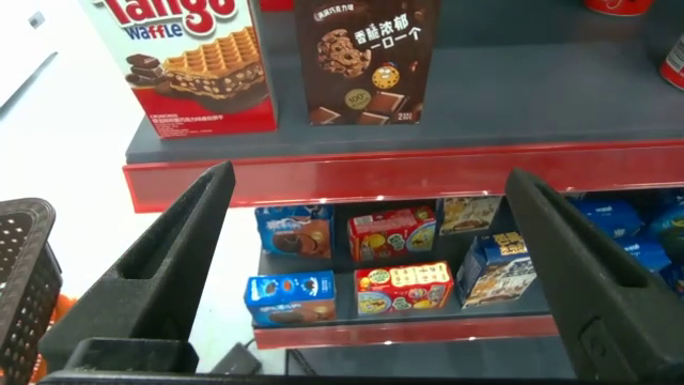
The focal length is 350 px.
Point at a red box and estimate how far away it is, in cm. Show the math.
Pixel: (390, 233)
Endpoints: (350, 240), (434, 226)
Span in pixels = sqrt((434 - 350)**2 + (240 - 226)**2) = 85 px
Real span ~ 15.5 cm
Distance from the camera = focal length * real span / span in pixels = 350 * 15.5 / 85 = 63.8 cm
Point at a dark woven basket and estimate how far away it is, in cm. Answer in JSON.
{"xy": [29, 267], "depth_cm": 29.8}
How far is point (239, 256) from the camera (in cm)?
135.3
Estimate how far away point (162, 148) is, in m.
0.29
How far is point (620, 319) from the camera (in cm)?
7.3
